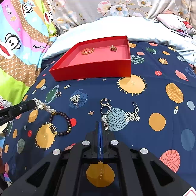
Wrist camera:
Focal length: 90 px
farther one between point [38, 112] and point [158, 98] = point [38, 112]
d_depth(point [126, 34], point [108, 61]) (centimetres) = 17.9
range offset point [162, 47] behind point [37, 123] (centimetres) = 9.4
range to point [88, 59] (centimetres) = 33.9
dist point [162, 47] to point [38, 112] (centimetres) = 54.0
